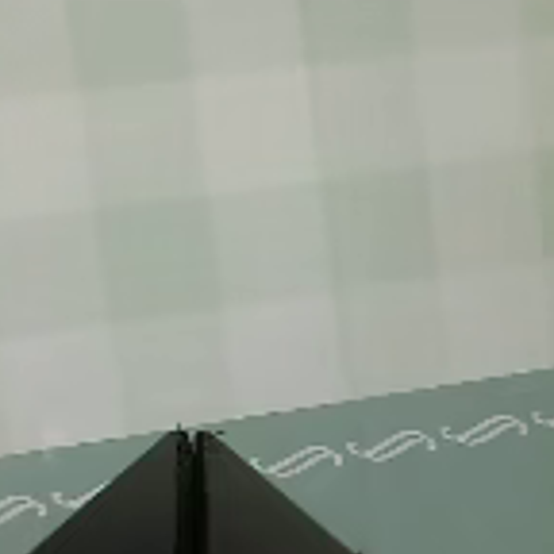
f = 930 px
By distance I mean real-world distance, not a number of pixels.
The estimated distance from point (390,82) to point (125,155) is 10 centimeters.
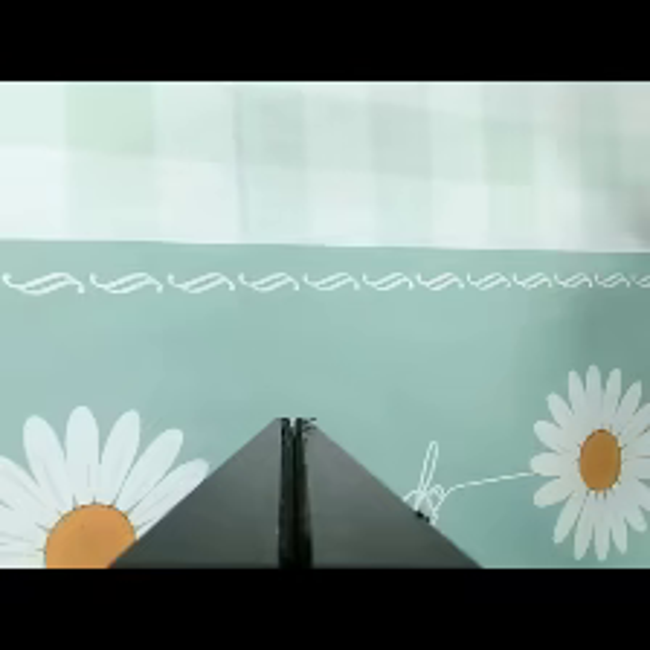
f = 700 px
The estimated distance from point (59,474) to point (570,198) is 33 centimeters.
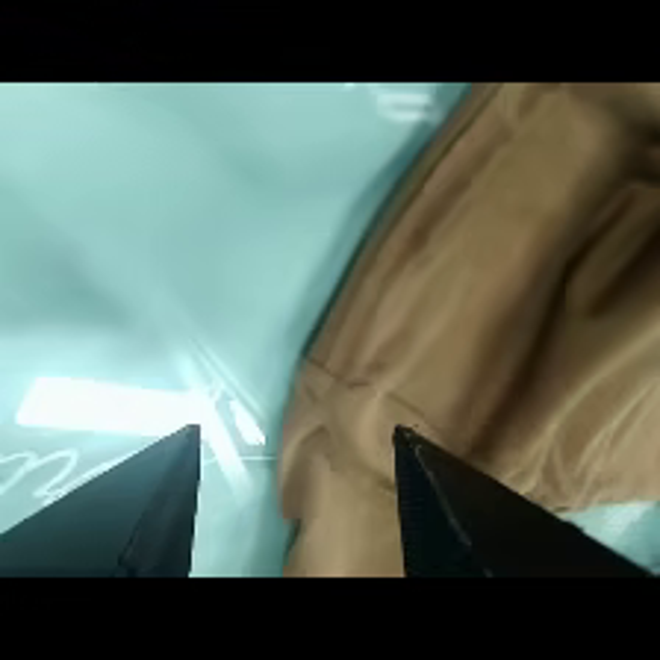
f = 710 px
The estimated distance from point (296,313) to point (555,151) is 10 centimeters.
